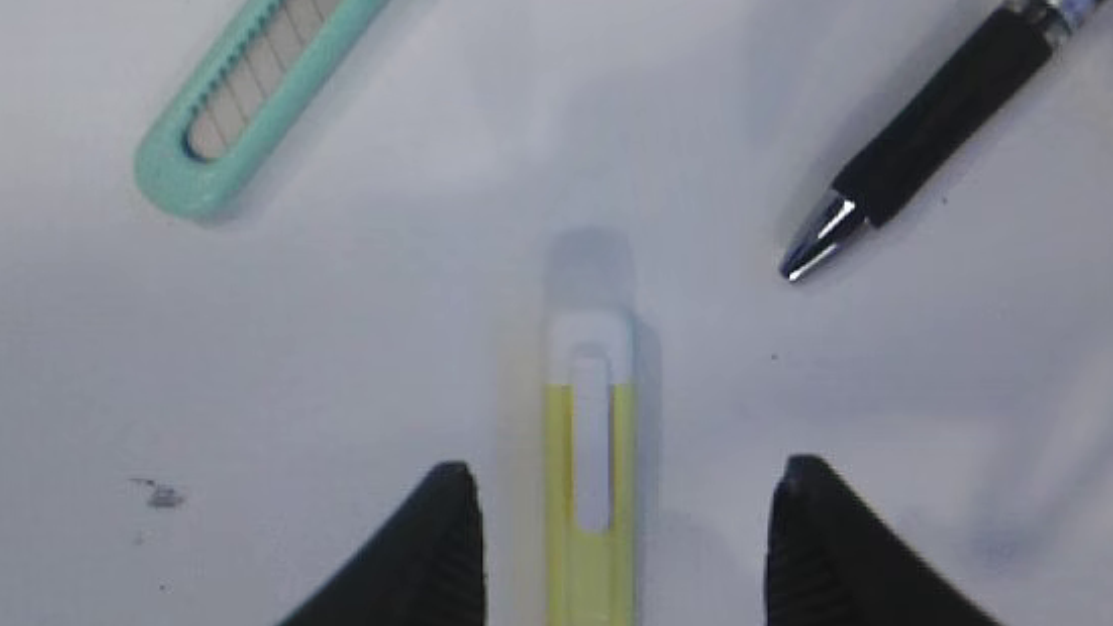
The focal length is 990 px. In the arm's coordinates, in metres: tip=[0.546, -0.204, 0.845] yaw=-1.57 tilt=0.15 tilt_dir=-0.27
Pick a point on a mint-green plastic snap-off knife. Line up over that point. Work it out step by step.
Mint-green plastic snap-off knife: at (314, 7)
Spot straight below the gripper: (605, 370)
Gap right in the picture ≈ -0.044 m
Gap up in the picture ≈ 0.056 m
Picture right, in the arm's axes = (cos(yaw), sin(yaw)) = (cos(-1.57), sin(-1.57)) = (0.001, -1.000)
Picture up, in the arm's axes = (-sin(yaw), cos(yaw)) = (1.000, 0.001)
Move = gap right * picture right + gap up * picture up = -0.044 * (0.001, -1.000) + 0.056 * (1.000, 0.001) = (0.056, 0.044) m
New position = tip + move = (0.546, -0.204) + (0.056, 0.044) = (0.602, -0.160) m
Length of the move = sqrt(0.056^2 + 0.044^2) = 0.071 m
Lined up before the move (within 0.02 m)? 0.071 >= 0.02, so no
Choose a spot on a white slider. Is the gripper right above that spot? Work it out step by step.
White slider: at (592, 461)
Spot straight below the gripper: (605, 370)
Gap right in the picture ≈ -0.003 m
Gap up in the picture ≈ -0.015 m
Picture right, in the arm's axes = (cos(yaw), sin(yaw)) = (cos(-1.57), sin(-1.57)) = (0.001, -1.000)
Picture up, in the arm's axes = (-sin(yaw), cos(yaw)) = (1.000, 0.001)
Move = gap right * picture right + gap up * picture up = -0.003 * (0.001, -1.000) + (-0.015) * (1.000, 0.001) = (-0.015, 0.003) m
New position = tip + move = (0.546, -0.204) + (-0.015, 0.003) = (0.531, -0.201) m
Length of the move = sqrt((-0.015)^2 + 0.003^2) = 0.015 m
Lined up (within 0.02 m)? 0.015 < 0.02, so yes
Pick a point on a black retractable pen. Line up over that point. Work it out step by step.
Black retractable pen: at (942, 128)
Spot straight below the gripper: (605, 370)
Gap right in the picture ≈ 0.054 m
Gap up in the picture ≈ 0.038 m
Picture right, in the arm's axes = (cos(yaw), sin(yaw)) = (cos(-1.57), sin(-1.57)) = (0.001, -1.000)
Picture up, in the arm's axes = (-sin(yaw), cos(yaw)) = (1.000, 0.001)
Move = gap right * picture right + gap up * picture up = 0.054 * (0.001, -1.000) + 0.038 * (1.000, 0.001) = (0.038, -0.054) m
New position = tip + move = (0.546, -0.204) + (0.038, -0.054) = (0.584, -0.258) m
Length of the move = sqrt(0.038^2 + (-0.054)^2) = 0.066 m
Lined up before the move (within 0.02 m)? 0.066 >= 0.02, so no
